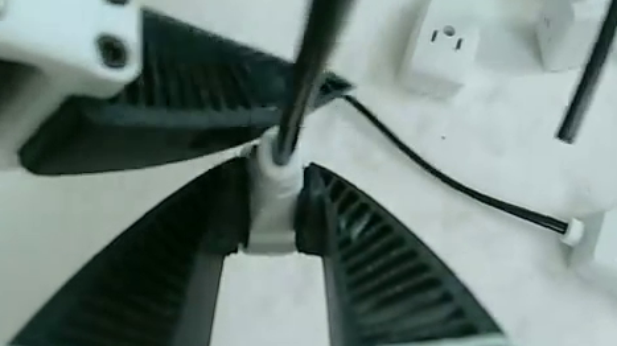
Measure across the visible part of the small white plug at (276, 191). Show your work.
Physical size ≈ 1.0 cm
Endpoints: (251, 190), (298, 192)
Size in the image = sqrt((298 - 251)^2 + (192 - 190)^2) = 47 px
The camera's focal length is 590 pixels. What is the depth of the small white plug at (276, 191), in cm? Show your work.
Depth = focal length * physical size / size in the image = 590 * 1.0 / 47 = 12.6 cm
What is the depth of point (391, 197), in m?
0.263
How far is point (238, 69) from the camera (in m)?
0.112
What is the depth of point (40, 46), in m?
0.072
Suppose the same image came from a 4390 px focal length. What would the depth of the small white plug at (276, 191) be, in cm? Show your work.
Depth = focal length * physical size / size in the image = 4390 * 1.0 / 47 = 93.4 cm
